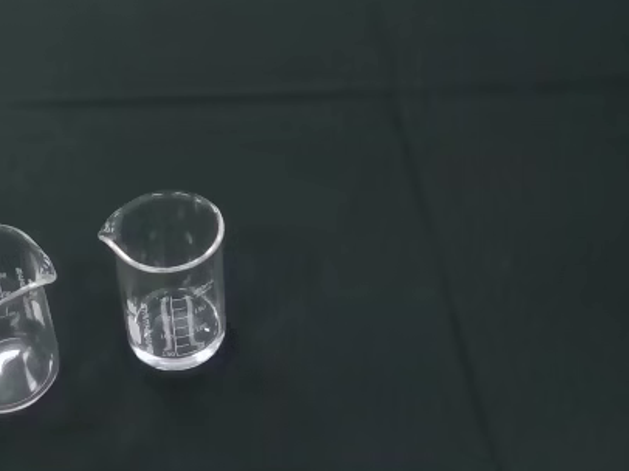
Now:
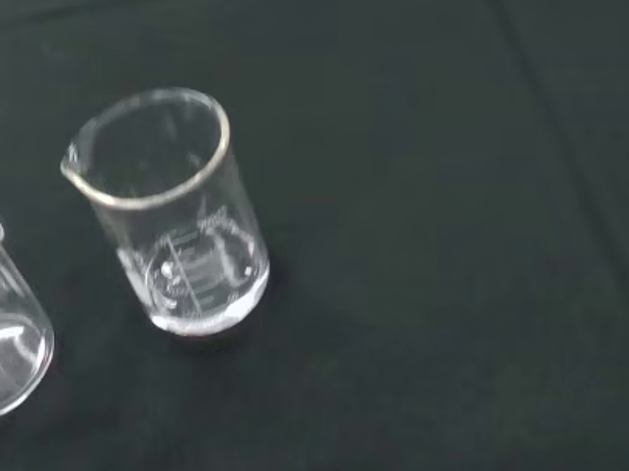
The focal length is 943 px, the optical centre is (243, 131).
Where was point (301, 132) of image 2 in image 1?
[256, 232]
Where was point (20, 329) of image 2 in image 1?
[34, 349]
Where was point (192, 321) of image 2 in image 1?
[168, 360]
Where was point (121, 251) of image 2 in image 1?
[131, 302]
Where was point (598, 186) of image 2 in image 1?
[462, 307]
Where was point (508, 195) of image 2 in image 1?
[400, 304]
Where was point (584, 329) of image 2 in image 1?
[439, 404]
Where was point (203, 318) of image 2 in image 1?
[176, 359]
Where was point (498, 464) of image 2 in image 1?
out of view
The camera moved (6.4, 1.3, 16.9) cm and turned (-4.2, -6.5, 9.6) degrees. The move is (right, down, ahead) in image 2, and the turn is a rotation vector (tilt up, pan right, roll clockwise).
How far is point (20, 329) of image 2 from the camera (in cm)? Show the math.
In image 1: (34, 349)
Lens distortion: small
Without the rotation = (34, 349) rotated by (4.2, 6.5, -9.6) degrees = (178, 296)
Disparity in x = 178 - 20 = 158 px
Pixels from centre = 178 - 243 = -65 px
Depth = (focal length × move right - pixels from centre × move ahead) / disparity = (943 × 6.4 - (-65) × 16.9) / 158 = (6035.2 - (-1098.5)) / 158 = 7133.7 / 158 = 45.1 cm
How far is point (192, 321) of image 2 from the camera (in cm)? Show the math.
In image 1: (168, 360)
Lens distortion: small
Without the rotation = (168, 360) rotated by (4.2, 6.5, -9.6) degrees = (308, 288)
Disparity in x = 308 - 192 = 116 px
Pixels from centre = 308 - 243 = 65 px
Depth = (focal length × move right - pixels from centre × move ahead) / disparity = (943 × 6.4 - 65 × 16.9) / 116 = (6035.2 - 1098.5) / 116 = 4936.7 / 116 = 42.6 cm
